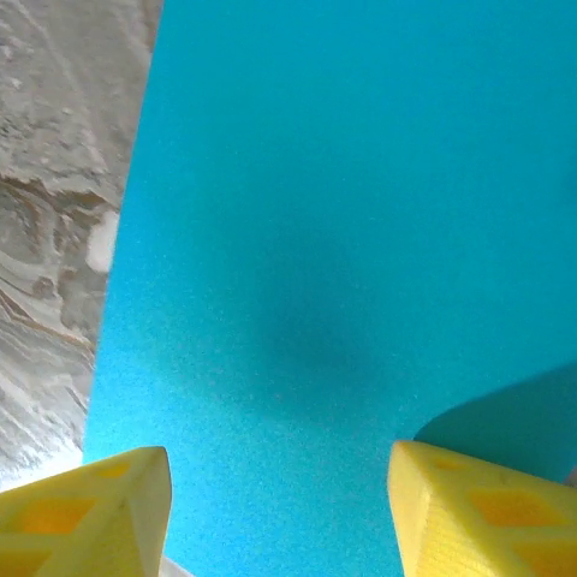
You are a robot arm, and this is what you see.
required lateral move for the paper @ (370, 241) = Right
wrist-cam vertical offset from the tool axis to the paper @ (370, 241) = 0.044 m up
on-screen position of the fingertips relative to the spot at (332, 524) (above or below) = Above
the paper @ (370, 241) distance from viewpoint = 0.082 m
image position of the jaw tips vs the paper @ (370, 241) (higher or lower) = Lower
